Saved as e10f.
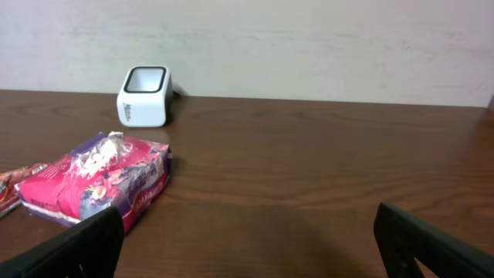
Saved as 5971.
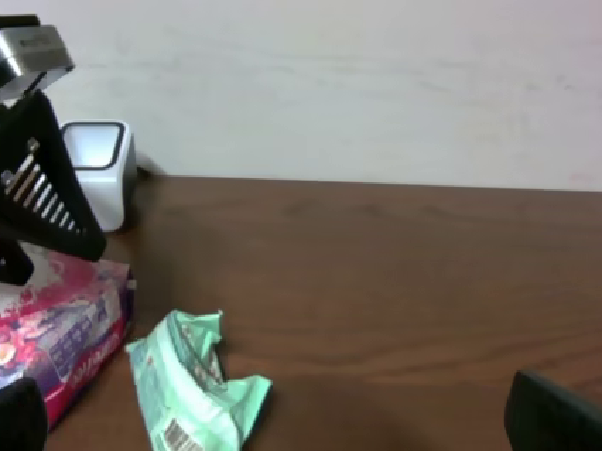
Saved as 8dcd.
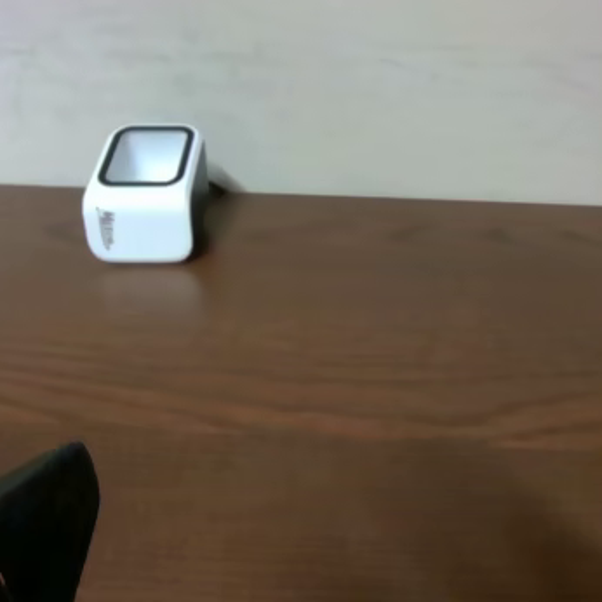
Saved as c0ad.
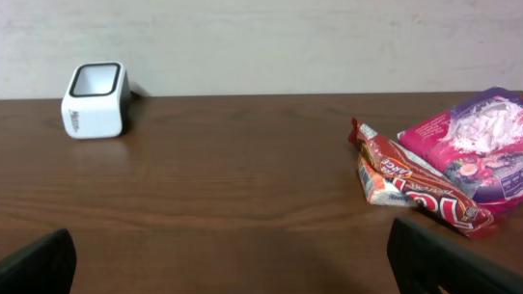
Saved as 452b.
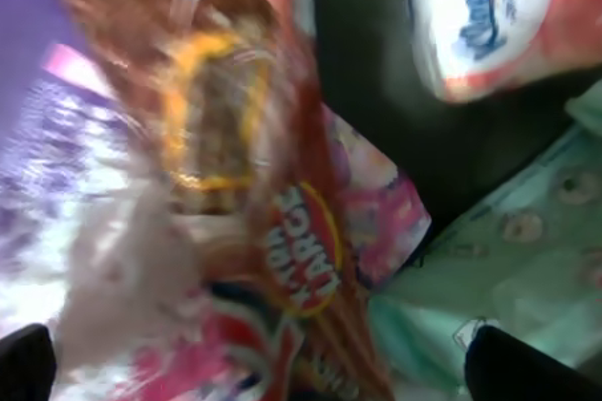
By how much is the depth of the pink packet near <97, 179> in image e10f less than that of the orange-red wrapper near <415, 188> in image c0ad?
0.055 m
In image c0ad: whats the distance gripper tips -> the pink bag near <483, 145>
0.360 m
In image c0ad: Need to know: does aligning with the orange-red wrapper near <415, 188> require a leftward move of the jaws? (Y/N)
N
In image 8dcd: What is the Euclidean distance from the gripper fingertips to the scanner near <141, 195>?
0.417 m
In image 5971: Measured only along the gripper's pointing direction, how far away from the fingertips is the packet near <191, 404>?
0.117 m
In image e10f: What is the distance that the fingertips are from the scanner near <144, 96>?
0.417 m
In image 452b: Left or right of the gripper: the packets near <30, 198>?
Left
